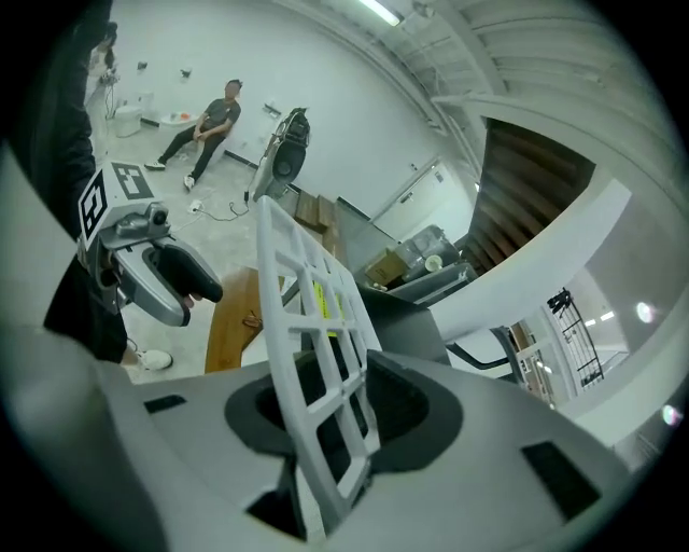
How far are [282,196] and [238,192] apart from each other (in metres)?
0.746

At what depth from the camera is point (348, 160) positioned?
2.641 metres

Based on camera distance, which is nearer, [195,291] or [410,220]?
[195,291]

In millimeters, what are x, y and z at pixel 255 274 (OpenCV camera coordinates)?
(-405, 4, 693)

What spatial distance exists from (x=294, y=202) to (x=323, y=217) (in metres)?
0.634

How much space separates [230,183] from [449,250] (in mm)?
3349

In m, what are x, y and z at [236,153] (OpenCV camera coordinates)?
(-1.947, -2.173, 2.224)

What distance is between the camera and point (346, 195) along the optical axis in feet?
10.450

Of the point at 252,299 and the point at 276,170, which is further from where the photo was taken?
the point at 276,170

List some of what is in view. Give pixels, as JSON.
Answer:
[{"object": "shelf", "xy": [313, 314]}]

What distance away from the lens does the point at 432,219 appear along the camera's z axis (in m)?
3.677

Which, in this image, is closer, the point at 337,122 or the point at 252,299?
the point at 252,299

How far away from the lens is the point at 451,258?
1.985 m

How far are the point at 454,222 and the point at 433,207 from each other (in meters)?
0.896

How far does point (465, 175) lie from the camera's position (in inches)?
108.86

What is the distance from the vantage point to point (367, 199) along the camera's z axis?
10.822 ft

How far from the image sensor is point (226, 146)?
2.077 metres

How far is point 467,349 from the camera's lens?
1000 mm
